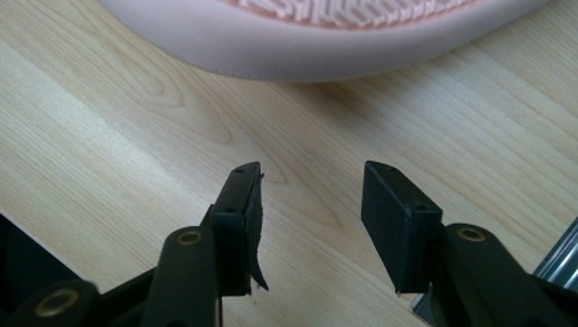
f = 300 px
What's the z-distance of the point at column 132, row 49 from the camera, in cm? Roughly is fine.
~17 centimetres
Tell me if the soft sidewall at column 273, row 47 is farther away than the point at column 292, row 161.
No
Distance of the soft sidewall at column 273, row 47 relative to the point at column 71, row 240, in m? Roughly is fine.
~0.18 metres
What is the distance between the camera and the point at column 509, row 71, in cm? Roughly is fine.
~17 centimetres
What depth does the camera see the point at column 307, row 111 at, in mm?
~171 millimetres
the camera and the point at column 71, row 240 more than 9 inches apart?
No
